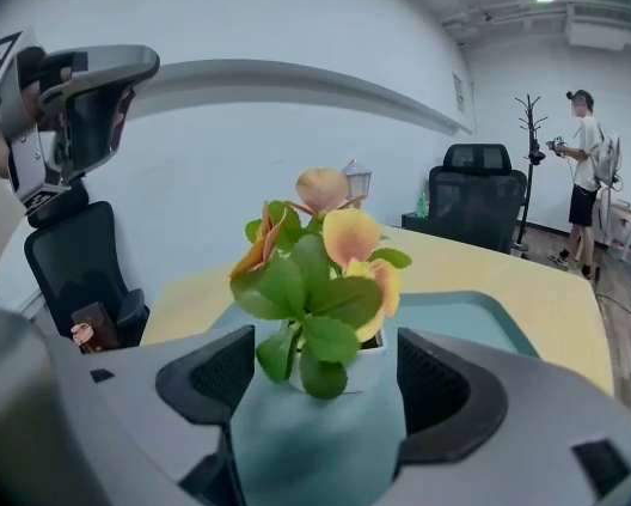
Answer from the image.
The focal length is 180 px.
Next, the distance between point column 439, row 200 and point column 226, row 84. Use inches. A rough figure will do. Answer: About 50 inches apart.
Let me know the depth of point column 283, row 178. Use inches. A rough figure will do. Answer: The depth is 38 inches.
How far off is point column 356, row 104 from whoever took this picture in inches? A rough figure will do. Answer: About 40 inches from the camera.
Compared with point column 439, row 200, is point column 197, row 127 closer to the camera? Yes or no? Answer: yes
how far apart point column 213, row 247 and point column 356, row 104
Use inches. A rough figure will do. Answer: Around 52 inches, point to point.
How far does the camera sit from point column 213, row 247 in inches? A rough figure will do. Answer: It's 35 inches away.
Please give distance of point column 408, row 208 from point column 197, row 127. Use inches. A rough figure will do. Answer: Best guess: 73 inches.
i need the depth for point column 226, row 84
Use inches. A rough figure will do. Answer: I'd say 25 inches.
